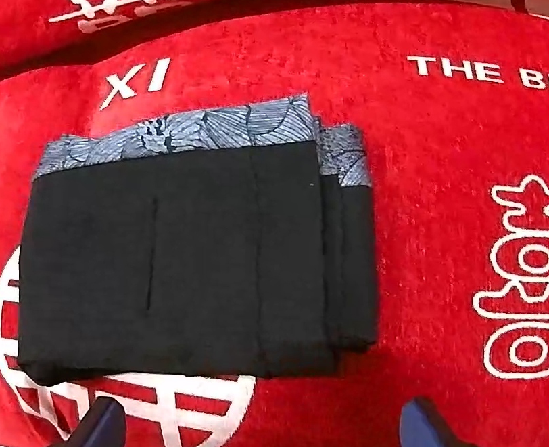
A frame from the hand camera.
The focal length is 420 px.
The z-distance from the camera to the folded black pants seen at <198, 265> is 11 in.
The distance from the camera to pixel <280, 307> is 10 in.
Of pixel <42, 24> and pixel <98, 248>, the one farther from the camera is pixel <42, 24>.
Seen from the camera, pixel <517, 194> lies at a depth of 12 in.
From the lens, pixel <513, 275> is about 11 in away.
